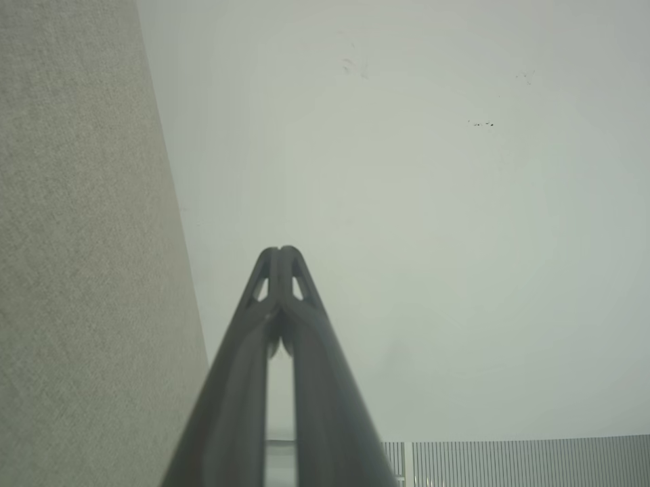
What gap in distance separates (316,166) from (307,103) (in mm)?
116

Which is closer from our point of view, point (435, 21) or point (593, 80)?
point (435, 21)

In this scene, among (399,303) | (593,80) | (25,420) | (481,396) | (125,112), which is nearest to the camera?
(25,420)

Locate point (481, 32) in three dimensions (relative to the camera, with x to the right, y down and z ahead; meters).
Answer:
(0.246, -0.335, 0.529)

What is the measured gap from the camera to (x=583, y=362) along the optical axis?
953mm

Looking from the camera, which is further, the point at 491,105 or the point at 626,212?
the point at 626,212

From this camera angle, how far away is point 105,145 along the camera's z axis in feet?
0.74

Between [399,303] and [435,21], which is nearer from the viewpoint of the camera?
[435,21]

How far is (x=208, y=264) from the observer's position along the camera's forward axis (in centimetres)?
73.3

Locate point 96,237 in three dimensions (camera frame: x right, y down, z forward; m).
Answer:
(-0.160, -0.004, 0.215)

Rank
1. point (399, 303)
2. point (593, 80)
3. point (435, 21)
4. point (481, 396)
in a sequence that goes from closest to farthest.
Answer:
point (435, 21)
point (593, 80)
point (399, 303)
point (481, 396)

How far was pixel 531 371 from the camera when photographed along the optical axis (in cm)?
95.9

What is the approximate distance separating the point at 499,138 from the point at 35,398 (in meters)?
0.73

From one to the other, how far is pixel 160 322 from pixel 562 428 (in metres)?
1.25

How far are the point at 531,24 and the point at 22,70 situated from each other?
66.6cm

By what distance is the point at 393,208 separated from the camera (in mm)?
699

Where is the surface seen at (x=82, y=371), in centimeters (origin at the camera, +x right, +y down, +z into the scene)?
(-16.1, 8.6, 20.3)

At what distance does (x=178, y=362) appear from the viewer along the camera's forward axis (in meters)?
0.39

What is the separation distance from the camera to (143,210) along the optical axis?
288 mm

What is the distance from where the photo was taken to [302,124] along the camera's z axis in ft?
1.90

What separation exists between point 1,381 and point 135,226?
0.15 metres

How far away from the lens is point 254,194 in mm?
644

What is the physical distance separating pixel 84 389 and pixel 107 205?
0.13 m
